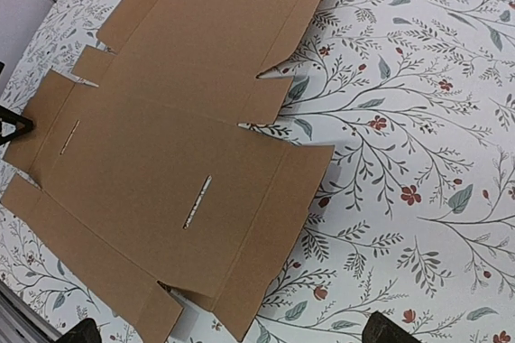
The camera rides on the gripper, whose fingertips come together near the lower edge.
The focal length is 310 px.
range to the whole paper box at pixel (172, 144) from gripper tips:
27.5 centimetres
